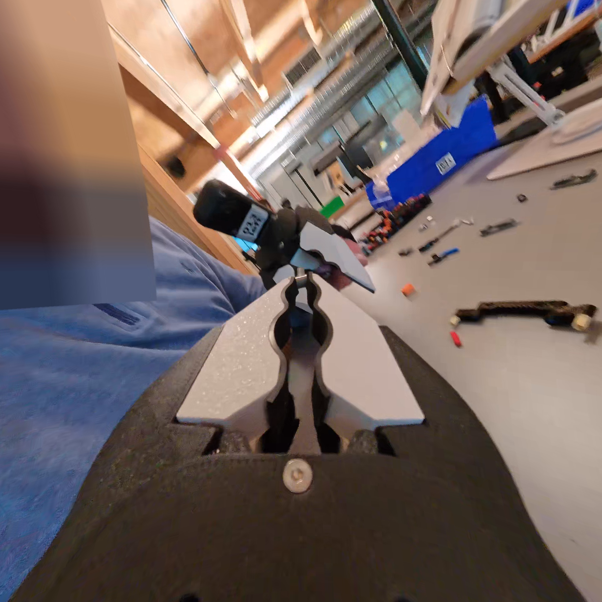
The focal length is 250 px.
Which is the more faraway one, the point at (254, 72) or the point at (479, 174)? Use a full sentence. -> Of the point at (254, 72) and the point at (479, 174), the one farther from the camera is the point at (254, 72).
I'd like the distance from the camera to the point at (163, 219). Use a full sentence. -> From where the picture was taken, the point at (163, 219) is about 829mm away.
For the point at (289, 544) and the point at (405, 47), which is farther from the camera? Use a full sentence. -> Looking at the point at (289, 544) and the point at (405, 47), the one further back is the point at (405, 47).
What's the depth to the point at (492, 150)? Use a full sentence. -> Along the camera's viewing axis, the point at (492, 150) is 587mm out.
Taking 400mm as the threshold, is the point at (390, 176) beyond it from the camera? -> Yes
